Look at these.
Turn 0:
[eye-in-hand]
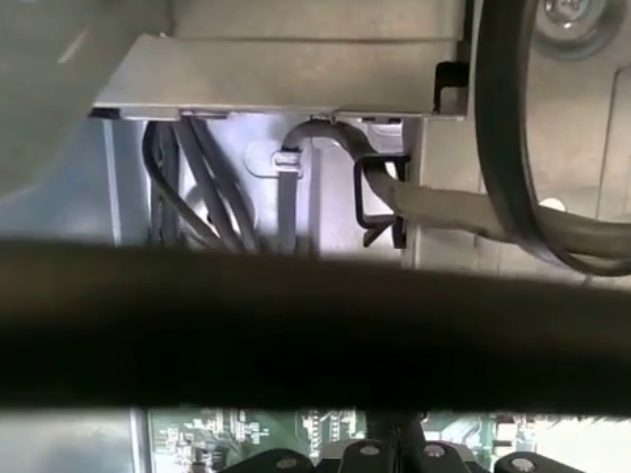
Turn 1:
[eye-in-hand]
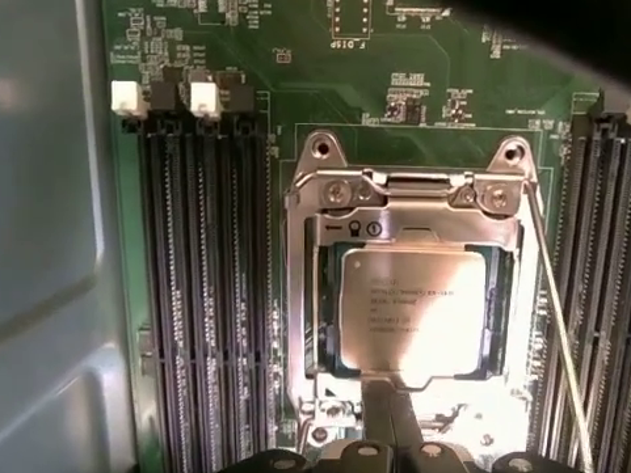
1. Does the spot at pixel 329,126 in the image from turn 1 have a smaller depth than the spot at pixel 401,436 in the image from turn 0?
Nope.
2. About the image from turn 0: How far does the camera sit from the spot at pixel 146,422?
0.204 metres.
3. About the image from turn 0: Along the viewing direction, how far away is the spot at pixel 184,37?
0.093 metres.
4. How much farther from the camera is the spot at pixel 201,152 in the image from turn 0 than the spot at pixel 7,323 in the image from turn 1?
0.077 metres.
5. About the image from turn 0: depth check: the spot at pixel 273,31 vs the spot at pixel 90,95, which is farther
The spot at pixel 273,31.
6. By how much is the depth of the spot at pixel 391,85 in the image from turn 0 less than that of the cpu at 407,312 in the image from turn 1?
0.059 metres.
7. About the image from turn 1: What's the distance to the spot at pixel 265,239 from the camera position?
0.157 metres.
